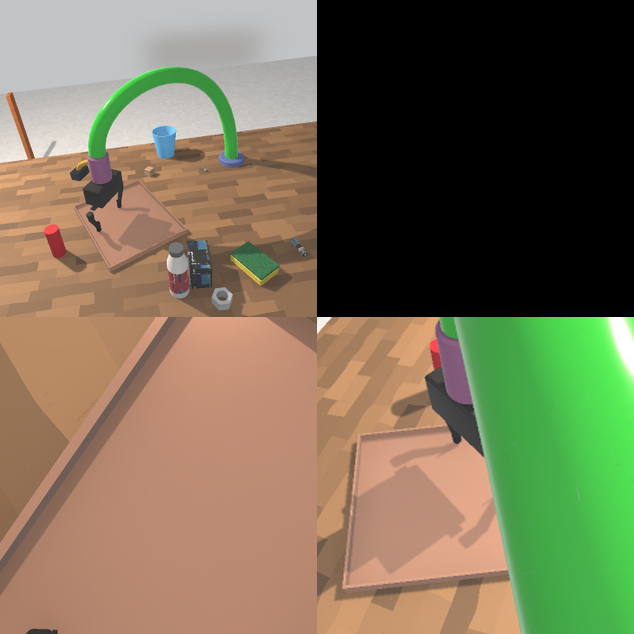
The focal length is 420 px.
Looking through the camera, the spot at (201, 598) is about 0.15 m away.
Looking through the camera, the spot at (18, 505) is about 0.15 m away.
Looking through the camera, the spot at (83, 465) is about 0.15 m away.
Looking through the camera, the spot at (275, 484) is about 0.14 m away.
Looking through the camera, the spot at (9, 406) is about 0.15 m away.
